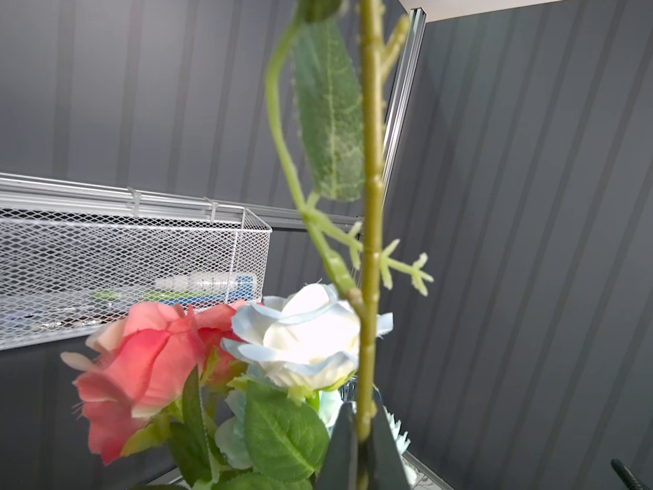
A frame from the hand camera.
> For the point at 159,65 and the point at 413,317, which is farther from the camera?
the point at 413,317
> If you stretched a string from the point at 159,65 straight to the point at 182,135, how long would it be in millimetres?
79 mm
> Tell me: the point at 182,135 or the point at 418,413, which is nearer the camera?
the point at 182,135
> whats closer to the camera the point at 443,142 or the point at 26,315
the point at 26,315
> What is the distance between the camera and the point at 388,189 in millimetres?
769 mm
